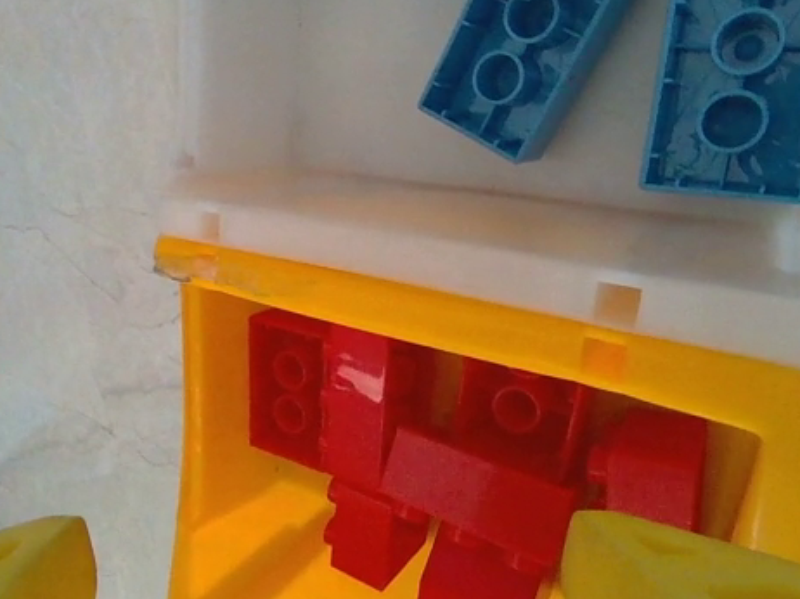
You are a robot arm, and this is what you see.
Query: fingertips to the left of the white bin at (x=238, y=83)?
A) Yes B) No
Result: B
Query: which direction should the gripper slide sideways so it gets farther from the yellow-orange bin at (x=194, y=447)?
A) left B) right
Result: B
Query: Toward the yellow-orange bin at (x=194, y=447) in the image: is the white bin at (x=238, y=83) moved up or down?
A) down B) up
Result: A
